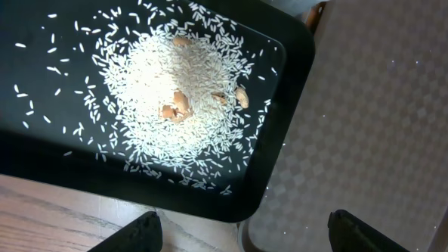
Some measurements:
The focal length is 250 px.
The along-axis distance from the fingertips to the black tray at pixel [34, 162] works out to 4 in.
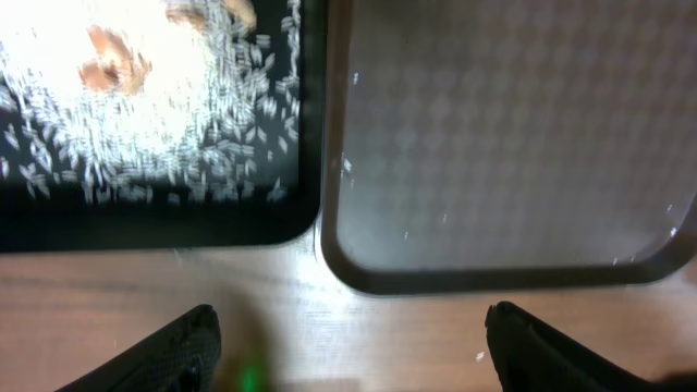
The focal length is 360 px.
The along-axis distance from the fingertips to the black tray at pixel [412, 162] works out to 5 in.
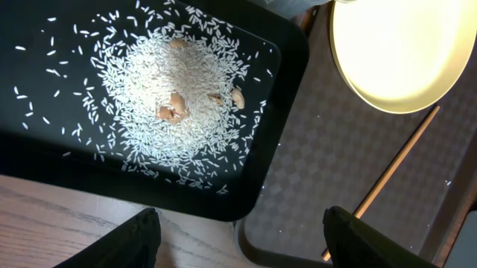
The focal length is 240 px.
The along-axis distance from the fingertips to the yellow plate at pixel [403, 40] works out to 9 in.
